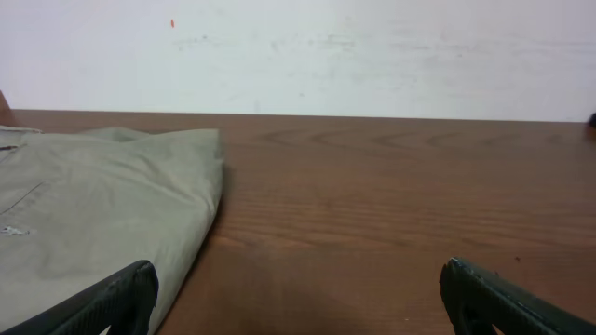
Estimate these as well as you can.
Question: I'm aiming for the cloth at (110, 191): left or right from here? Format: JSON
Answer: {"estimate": "left"}

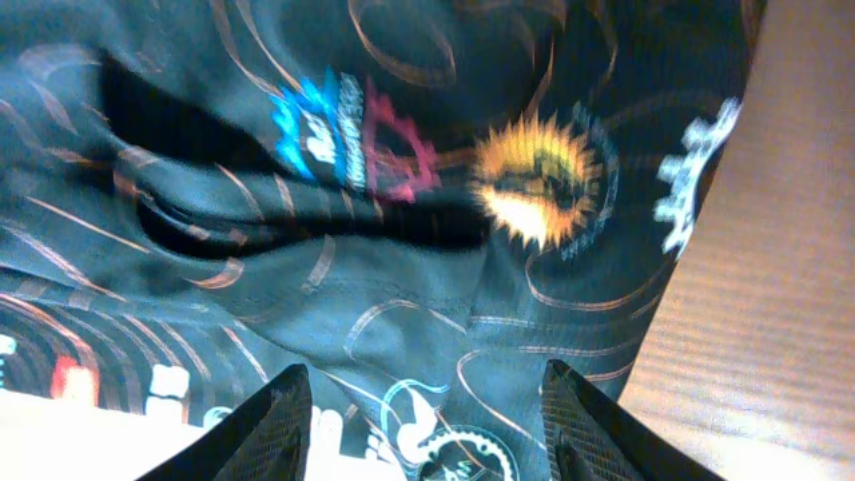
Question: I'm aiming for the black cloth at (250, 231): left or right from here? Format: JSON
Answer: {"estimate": "left"}

